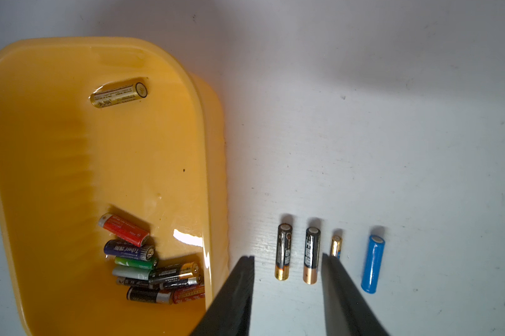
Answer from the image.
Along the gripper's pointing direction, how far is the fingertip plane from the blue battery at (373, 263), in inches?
Roughly 2.6 in.
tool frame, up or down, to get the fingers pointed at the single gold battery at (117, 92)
It's up.
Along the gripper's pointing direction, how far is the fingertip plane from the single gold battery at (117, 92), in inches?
Roughly 4.9 in.
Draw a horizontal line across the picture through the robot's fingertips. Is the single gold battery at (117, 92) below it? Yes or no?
No.
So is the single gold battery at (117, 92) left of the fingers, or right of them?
I'm going with left.
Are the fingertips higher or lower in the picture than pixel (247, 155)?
In the picture, the fingertips appear lower than pixel (247, 155).
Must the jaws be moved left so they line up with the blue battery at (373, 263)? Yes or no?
no
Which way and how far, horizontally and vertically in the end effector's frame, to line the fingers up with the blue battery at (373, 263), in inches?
Go 3.2 in right and 3.4 in down.
